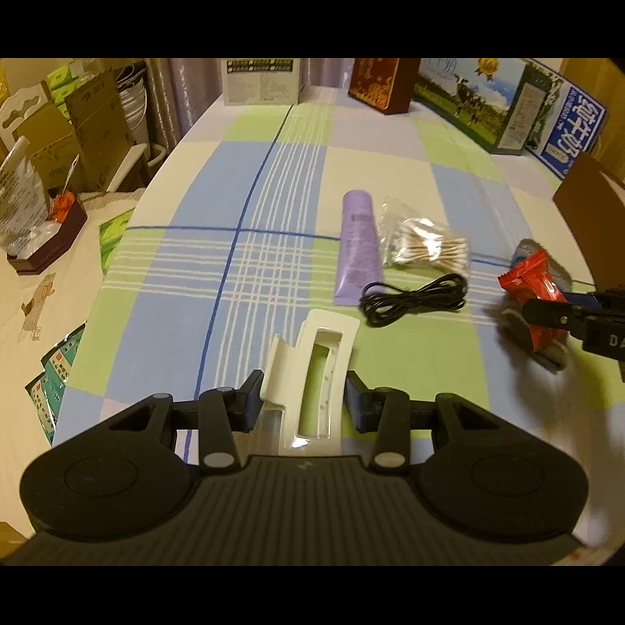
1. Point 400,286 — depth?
roughly 23.3 cm
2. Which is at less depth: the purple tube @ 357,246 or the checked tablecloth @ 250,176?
the purple tube
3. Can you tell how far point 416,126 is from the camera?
roughly 39.6 cm
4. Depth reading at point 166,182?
roughly 28.5 cm
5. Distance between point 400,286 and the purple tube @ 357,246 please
roughly 4.8 cm
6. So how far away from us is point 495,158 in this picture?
roughly 37.9 cm
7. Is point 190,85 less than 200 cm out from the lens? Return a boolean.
true
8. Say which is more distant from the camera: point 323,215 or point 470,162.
point 470,162
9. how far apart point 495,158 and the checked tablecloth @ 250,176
roughly 41.2 cm
